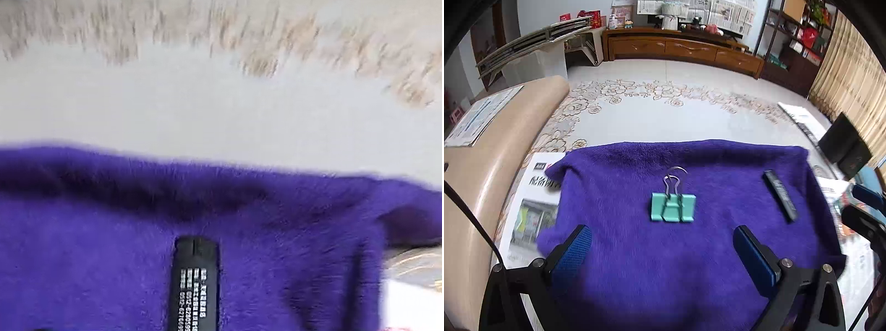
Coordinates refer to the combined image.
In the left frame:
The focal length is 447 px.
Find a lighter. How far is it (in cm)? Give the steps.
Pixel: (193, 324)
Opposite edges: (168, 322), (217, 323)
Size in pixels = √((217 - 168)² + (323 - 322)²) = 49 px
True size ≈ 2.1 cm
Depth = focal length × true size / size in pixels = 447 × 2.1 / 49 = 19.2 cm
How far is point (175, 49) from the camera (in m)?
0.328
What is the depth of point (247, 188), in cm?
19.7
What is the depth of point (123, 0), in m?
0.395
